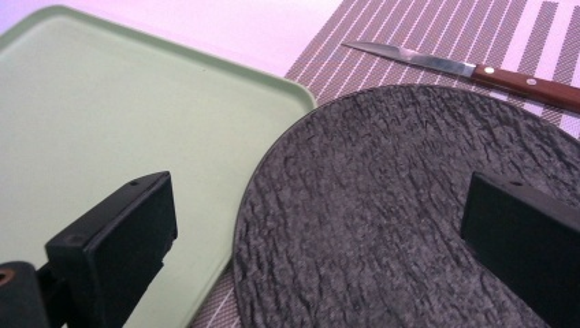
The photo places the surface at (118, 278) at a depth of 6.5 cm.
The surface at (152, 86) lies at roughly 26.9 cm from the camera.
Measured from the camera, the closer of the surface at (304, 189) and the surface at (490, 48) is the surface at (304, 189).
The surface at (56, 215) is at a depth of 21.6 cm.
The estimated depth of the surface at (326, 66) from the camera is 25.5 cm.
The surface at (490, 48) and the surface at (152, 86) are 28.9 cm apart.
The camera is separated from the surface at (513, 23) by 24.8 cm.
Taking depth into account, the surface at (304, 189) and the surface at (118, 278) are 12.6 cm apart.
